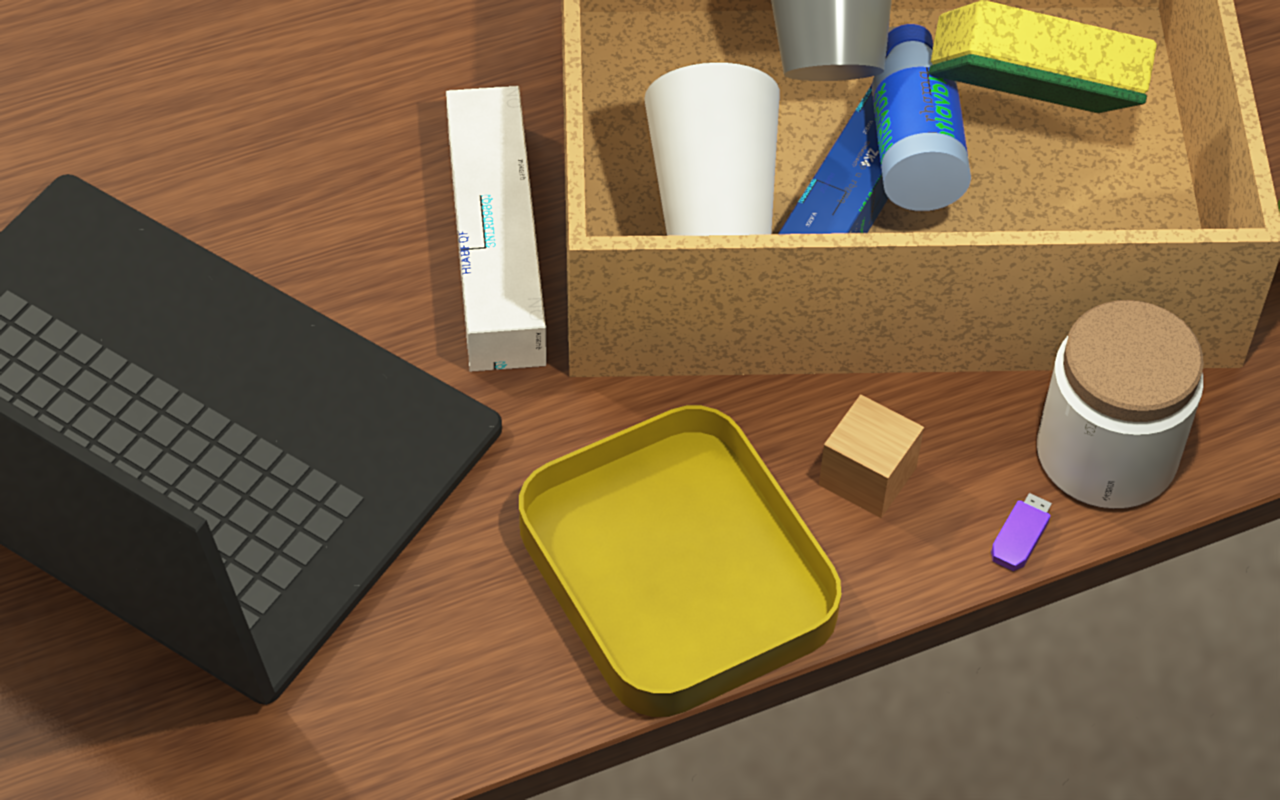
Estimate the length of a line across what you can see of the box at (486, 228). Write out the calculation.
True span ≈ 4.5 cm
Opposite edges: (457, 231), (533, 225)
Span in pixels = sqrt((533 - 457)^2 + (231 - 225)^2) = 76 px
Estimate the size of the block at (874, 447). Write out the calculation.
True span ≈ 5.7 cm
Opposite edges: (847, 499), (893, 411)
Span in pixels = sqrt((893 - 847)^2 + (499 - 411)^2) = 99 px
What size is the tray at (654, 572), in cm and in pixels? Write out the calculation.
True span ≈ 14.5 cm
Opposite edges: (571, 623), (784, 494)
Span in pixels = sqrt((784 - 571)^2 + (623 - 494)^2) = 249 px
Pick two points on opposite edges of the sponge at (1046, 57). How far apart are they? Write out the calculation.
True span ≈ 12.7 cm
Opposite edges: (936, 33), (1149, 81)
Span in pixels = sqrt((1149 - 936)^2 + (81 - 33)^2) = 218 px
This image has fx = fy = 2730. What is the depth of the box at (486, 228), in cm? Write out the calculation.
Distance from the camera = focal length * true span / span in pixels = 2730 * 4.5 / 76 = 161.6 cm
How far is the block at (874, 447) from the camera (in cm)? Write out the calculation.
Distance from the camera = focal length * true span / span in pixels = 2730 * 5.7 / 99 = 157.2 cm
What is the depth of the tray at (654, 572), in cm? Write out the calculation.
Distance from the camera = focal length * true span / span in pixels = 2730 * 14.5 / 249 = 159.0 cm
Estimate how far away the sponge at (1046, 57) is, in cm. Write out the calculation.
Distance from the camera = focal length * true span / span in pixels = 2730 * 12.7 / 218 = 159.0 cm
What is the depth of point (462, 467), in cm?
155.8
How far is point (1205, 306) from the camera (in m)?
1.57
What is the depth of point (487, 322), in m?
1.58
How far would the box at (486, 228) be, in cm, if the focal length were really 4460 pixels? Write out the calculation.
Distance from the camera = focal length * true span / span in pixels = 4460 * 4.5 / 76 = 264.1 cm
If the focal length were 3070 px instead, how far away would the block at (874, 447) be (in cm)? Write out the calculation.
Distance from the camera = focal length * true span / span in pixels = 3070 * 5.7 / 99 = 176.8 cm
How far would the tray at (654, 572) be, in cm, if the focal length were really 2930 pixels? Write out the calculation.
Distance from the camera = focal length * true span / span in pixels = 2930 * 14.5 / 249 = 170.6 cm
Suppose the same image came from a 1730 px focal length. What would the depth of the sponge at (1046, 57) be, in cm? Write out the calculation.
Distance from the camera = focal length * true span / span in pixels = 1730 * 12.7 / 218 = 100.8 cm
